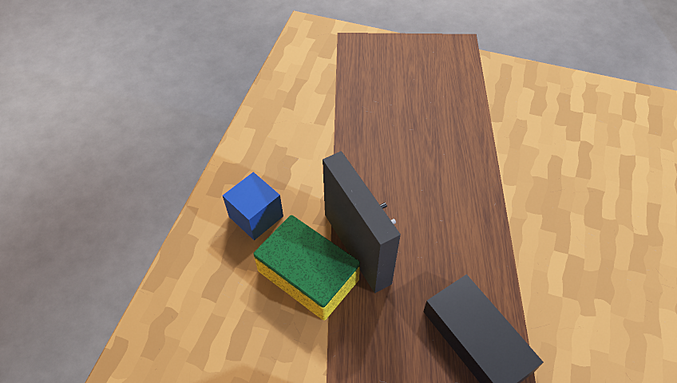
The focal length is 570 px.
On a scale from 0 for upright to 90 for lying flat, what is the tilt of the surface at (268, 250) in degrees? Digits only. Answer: 90
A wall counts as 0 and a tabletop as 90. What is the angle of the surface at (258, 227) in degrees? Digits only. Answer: 0
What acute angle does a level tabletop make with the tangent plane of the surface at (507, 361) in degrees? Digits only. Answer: 0
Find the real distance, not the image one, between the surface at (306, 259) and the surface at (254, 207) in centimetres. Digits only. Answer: 8
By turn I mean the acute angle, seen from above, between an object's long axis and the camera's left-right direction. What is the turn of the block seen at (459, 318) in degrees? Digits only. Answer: 56
